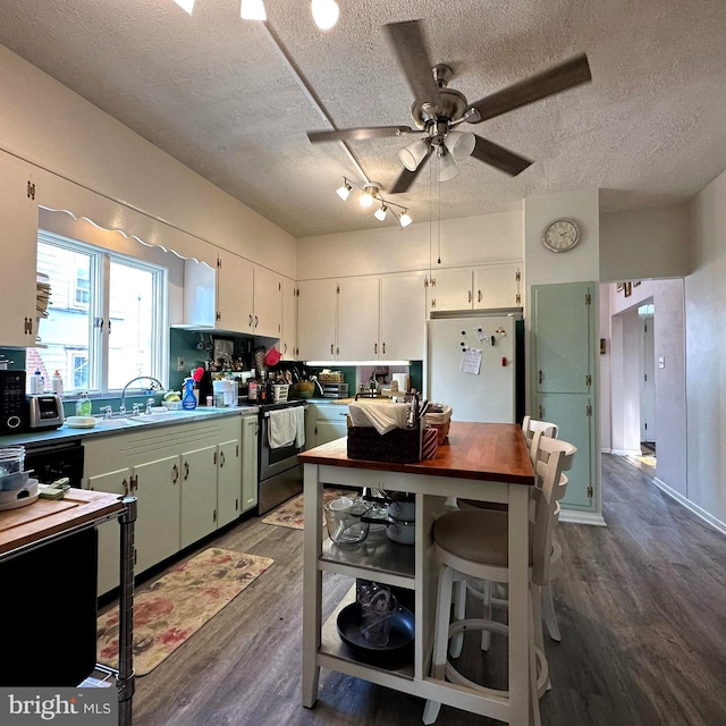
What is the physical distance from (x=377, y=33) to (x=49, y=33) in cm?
151

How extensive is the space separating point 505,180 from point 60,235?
10.6ft

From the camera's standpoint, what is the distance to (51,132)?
2.06 m

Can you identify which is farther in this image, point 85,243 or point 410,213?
point 410,213

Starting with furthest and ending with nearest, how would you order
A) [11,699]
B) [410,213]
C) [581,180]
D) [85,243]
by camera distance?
1. [410,213]
2. [581,180]
3. [85,243]
4. [11,699]

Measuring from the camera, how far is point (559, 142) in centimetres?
261

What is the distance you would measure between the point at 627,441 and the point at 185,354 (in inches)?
243

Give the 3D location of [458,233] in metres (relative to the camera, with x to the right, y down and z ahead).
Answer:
(0.98, -1.32, 3.97)

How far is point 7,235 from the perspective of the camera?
1.88m

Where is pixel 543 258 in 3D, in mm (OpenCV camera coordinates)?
(1632, -947, 3516)

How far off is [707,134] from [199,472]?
4038 millimetres

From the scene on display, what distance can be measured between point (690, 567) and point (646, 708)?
147 cm

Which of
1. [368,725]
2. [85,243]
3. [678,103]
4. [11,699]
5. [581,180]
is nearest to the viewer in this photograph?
[11,699]

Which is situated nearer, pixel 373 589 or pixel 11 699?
pixel 11 699

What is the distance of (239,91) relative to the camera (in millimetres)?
2141

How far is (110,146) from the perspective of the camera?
7.80 ft

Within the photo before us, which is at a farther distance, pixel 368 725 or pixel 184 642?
pixel 184 642

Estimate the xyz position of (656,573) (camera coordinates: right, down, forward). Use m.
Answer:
(1.84, 1.32, 2.44)

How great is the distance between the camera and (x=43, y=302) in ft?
6.84

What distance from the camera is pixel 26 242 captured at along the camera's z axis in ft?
6.41

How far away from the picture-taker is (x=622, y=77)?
2.02 metres

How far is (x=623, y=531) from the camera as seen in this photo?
3.08 m

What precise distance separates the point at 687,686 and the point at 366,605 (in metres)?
1.32
